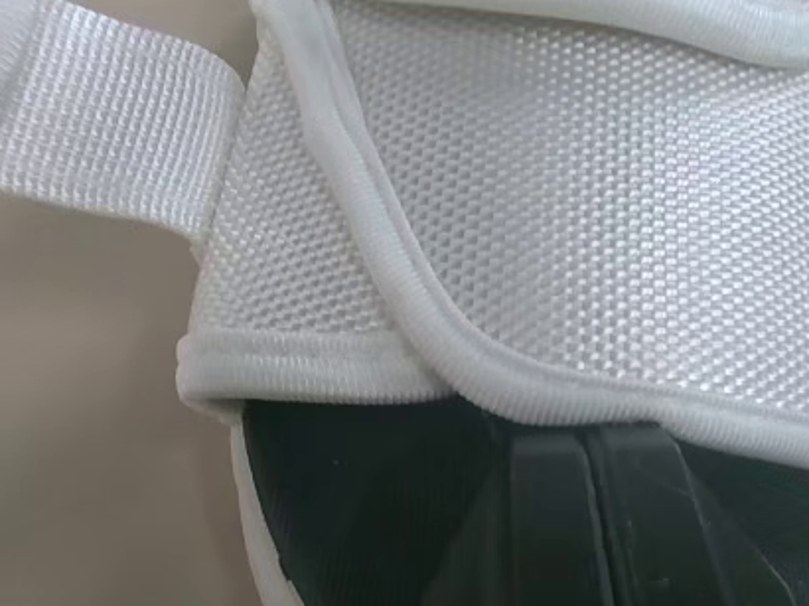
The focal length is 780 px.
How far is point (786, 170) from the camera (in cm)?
10.5
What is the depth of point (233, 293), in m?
0.100
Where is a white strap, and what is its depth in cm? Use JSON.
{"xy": [117, 119], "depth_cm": 10.3}
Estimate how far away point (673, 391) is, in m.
0.085
